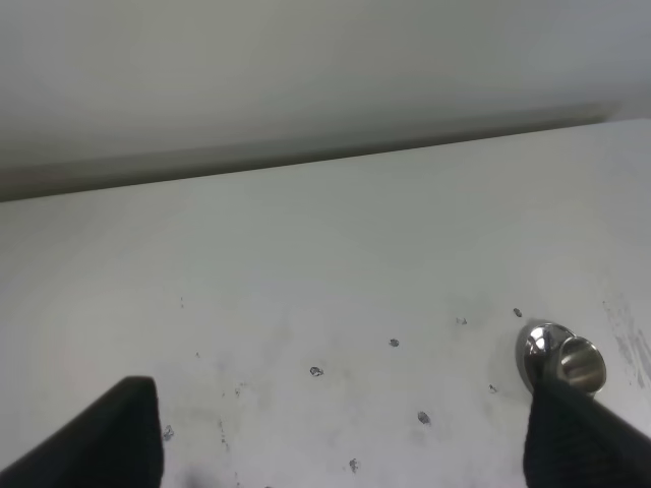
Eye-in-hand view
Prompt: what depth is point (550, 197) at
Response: 74.1 cm from the camera.

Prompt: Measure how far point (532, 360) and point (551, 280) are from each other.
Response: Roughly 11.2 cm in a straight line.

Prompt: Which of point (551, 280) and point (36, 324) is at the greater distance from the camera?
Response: Point (551, 280) is further away.

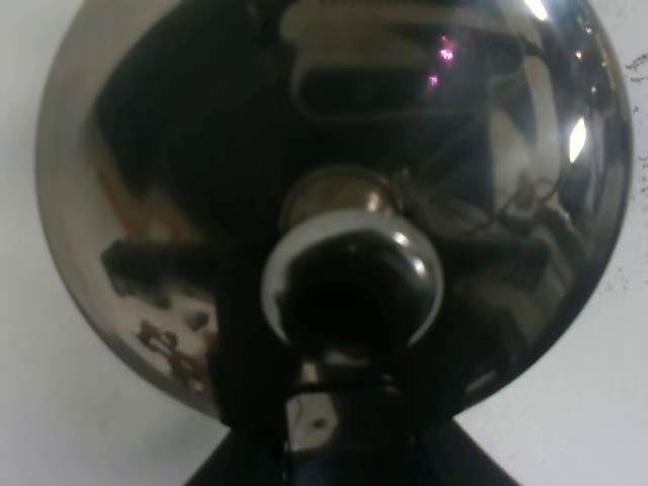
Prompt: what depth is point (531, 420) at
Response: 17.8 cm from the camera.

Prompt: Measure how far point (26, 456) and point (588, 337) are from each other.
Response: Roughly 17.8 cm in a straight line.

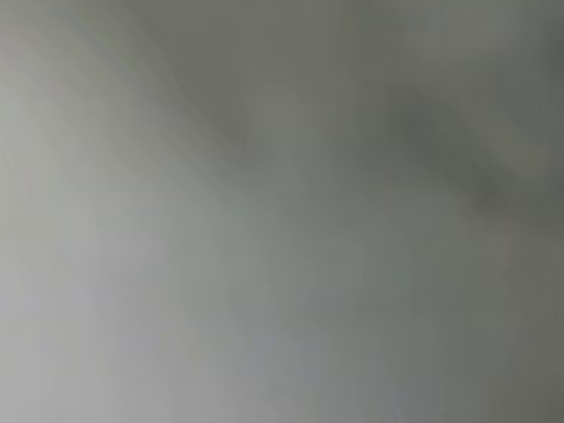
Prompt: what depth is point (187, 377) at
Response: 21.7 cm from the camera.

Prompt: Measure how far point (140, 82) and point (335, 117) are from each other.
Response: Roughly 4.5 cm in a straight line.

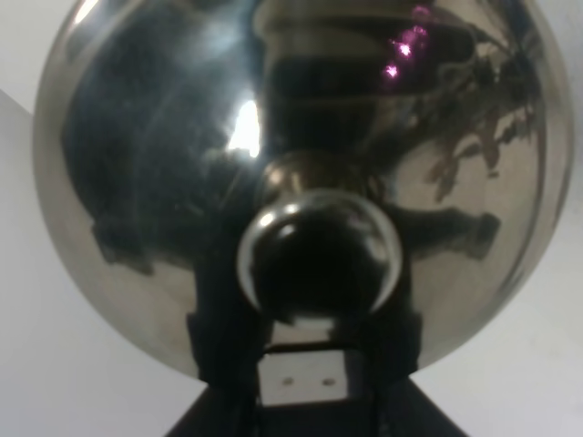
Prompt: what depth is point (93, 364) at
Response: 42.5 cm from the camera.

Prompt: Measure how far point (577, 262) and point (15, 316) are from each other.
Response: Roughly 37.5 cm in a straight line.

